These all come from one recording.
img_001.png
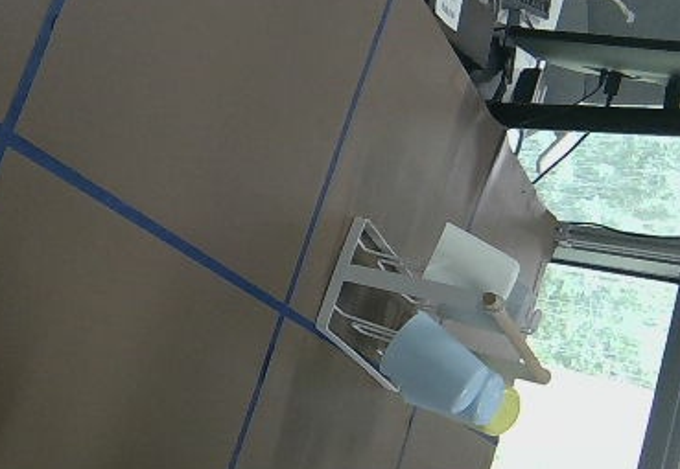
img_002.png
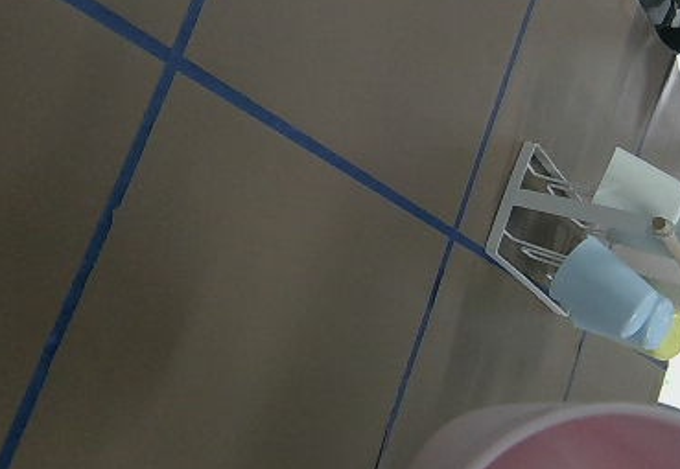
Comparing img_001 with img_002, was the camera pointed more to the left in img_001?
no
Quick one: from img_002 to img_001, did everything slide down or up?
down
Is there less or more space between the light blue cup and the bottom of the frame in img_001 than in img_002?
less
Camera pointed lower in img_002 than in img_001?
yes
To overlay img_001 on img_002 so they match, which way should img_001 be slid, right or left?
right
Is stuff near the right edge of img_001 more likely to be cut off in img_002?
yes
